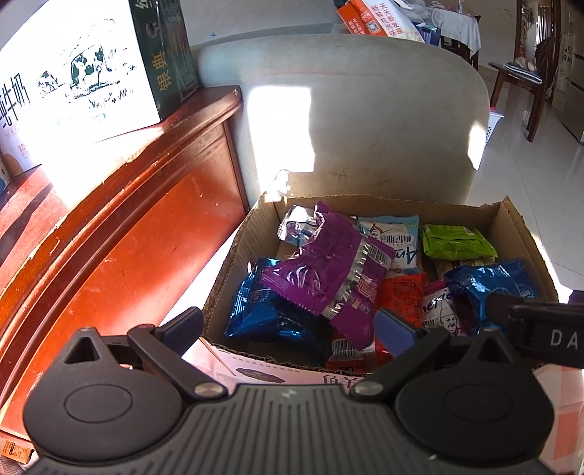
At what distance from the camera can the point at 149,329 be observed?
0.093m

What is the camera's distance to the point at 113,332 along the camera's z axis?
22.1cm

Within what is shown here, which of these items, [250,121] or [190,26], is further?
[190,26]

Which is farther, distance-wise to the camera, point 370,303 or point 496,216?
point 496,216

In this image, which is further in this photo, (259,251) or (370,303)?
(259,251)

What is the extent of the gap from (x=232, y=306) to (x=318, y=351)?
79 millimetres

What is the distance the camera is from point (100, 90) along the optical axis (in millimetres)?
192

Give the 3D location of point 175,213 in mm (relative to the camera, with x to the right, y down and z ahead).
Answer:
(-122, -34, 276)

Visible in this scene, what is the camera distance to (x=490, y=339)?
73mm

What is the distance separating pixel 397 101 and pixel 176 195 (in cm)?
24.9

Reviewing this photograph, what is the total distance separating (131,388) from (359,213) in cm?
28.8

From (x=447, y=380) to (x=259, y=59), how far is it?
32.3 cm

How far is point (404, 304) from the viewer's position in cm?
20.2

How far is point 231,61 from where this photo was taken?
0.267 m

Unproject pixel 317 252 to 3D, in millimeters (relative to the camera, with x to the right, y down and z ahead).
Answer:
(21, 5, 198)

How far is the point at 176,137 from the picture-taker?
0.745 ft

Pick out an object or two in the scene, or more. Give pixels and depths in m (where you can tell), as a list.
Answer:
- open cardboard box (383, 200): 0.286 m
- purple packet (329, 267): 0.194 m
- red-brown wooden cabinet (128, 219): 0.218 m
- milk carton case (73, 73)

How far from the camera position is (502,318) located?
0.114 meters
